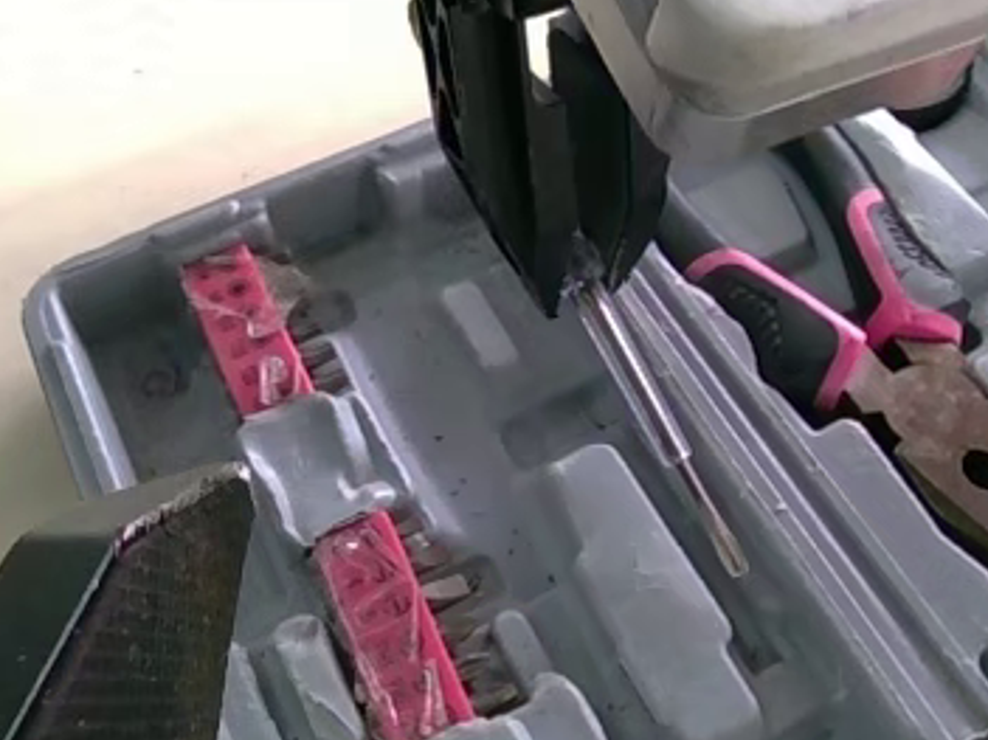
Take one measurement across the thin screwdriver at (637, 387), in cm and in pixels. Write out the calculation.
Physical size ≈ 6.3 cm
Opposite edges: (585, 279), (730, 575)
Size in the image = √((730 - 585)² + (575 - 279)²) = 330 px
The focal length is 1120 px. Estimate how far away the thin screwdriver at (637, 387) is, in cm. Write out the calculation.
Depth = focal length × physical size / size in the image = 1120 × 6.3 / 330 = 21.4 cm
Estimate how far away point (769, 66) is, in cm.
9.4
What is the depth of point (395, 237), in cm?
26.3
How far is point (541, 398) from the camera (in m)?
0.24
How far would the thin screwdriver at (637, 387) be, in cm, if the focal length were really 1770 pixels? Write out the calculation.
Depth = focal length × physical size / size in the image = 1770 × 6.3 / 330 = 33.8 cm
